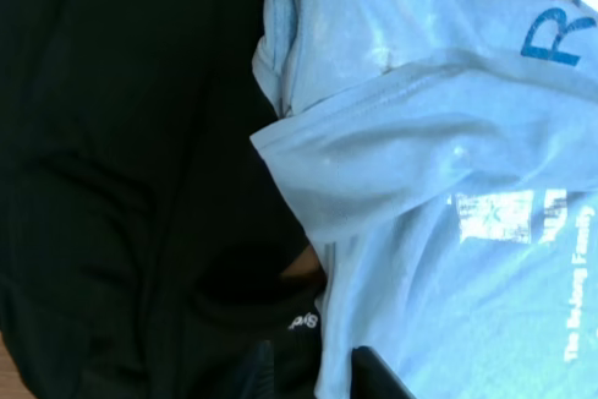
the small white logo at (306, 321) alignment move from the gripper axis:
1 cm left / 11 cm down.
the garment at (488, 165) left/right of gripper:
Right.
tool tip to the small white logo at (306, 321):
17 cm.
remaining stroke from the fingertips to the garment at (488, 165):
15 cm.
